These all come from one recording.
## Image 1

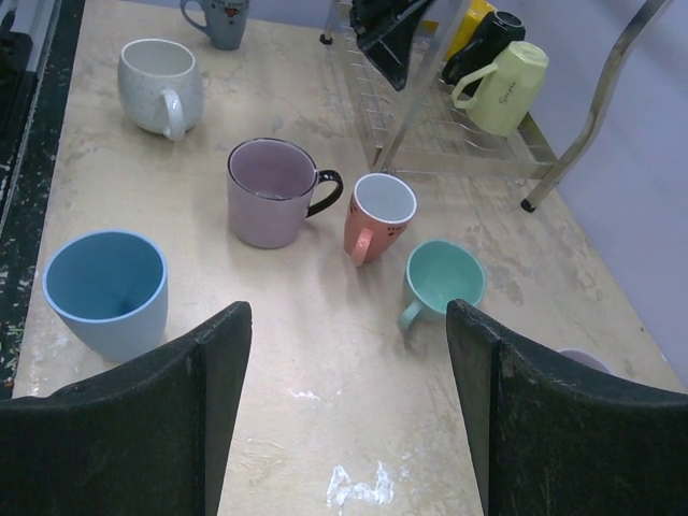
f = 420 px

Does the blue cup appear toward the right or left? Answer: left
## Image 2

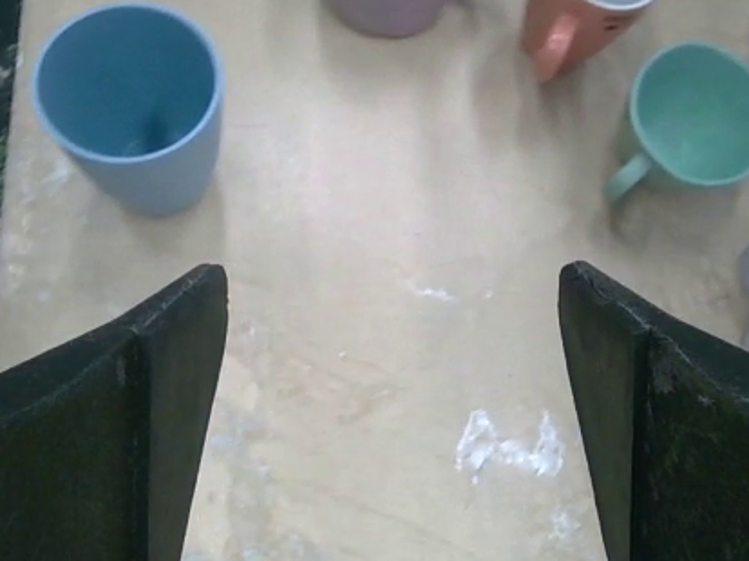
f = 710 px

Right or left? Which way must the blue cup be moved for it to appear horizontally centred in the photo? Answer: right
